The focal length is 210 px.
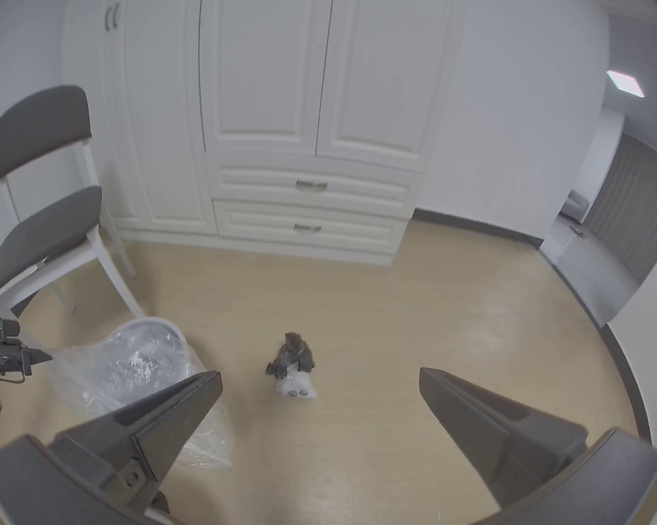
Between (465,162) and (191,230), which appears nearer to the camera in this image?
(191,230)

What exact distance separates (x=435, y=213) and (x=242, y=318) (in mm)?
1359

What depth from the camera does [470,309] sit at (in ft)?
2.79

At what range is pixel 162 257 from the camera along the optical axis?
83.7 centimetres

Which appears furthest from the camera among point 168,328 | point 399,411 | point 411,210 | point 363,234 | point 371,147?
point 363,234

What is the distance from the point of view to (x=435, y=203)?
135.2cm

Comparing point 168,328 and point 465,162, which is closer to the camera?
point 168,328

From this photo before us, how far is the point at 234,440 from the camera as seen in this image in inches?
15.60

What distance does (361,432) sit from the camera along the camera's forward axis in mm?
463

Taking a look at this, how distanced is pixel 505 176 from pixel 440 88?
1.08 meters

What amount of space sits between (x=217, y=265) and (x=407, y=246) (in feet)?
3.20

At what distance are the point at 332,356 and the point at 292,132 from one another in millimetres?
720

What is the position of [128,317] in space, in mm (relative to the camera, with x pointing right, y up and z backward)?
(-732, -198, -580)

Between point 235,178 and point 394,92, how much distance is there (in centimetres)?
60.3

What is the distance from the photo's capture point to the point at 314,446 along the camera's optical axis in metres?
0.42

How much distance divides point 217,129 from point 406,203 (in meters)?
0.72

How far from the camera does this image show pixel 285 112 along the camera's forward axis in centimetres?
58.2

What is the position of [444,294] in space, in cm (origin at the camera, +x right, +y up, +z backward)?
(52.7, -14.2, -90.4)

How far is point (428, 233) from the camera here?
131.9 centimetres

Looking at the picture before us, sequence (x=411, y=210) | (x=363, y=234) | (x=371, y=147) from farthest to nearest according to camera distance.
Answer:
(x=363, y=234) > (x=411, y=210) > (x=371, y=147)

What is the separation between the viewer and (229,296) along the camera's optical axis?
74.5 centimetres

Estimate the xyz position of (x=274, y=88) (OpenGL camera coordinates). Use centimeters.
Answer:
(-15.6, 53.0, -53.1)

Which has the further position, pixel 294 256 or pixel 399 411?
pixel 294 256
